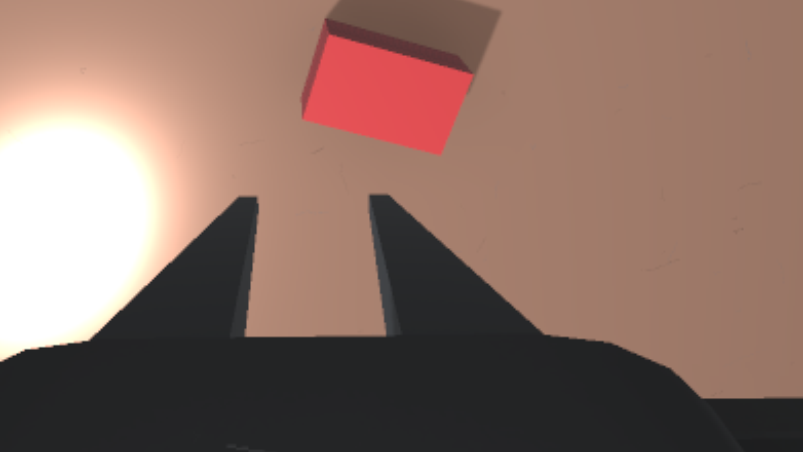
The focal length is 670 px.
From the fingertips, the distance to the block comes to 5 in.
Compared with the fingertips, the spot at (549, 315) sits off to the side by 5 in to the right.
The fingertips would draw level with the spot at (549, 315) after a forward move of 6 in.
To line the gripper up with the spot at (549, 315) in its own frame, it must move 6 in down.
